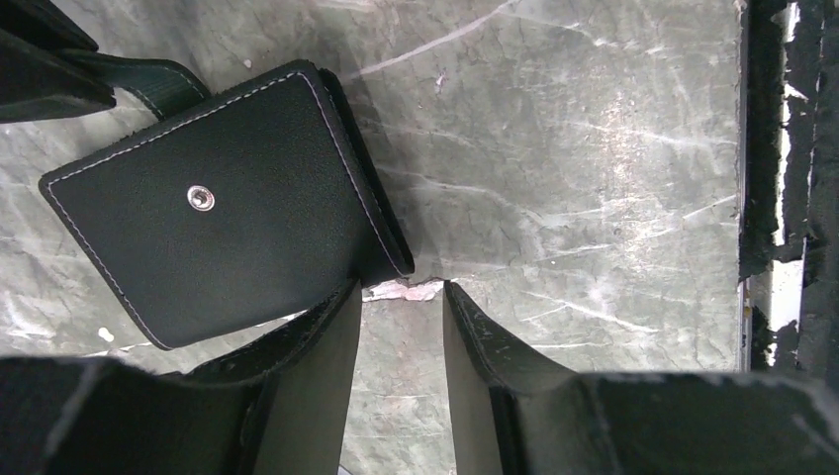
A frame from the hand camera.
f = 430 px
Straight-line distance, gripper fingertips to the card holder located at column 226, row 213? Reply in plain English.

The Euclidean distance from the gripper fingertips to the card holder located at column 226, row 213 is 63 mm.

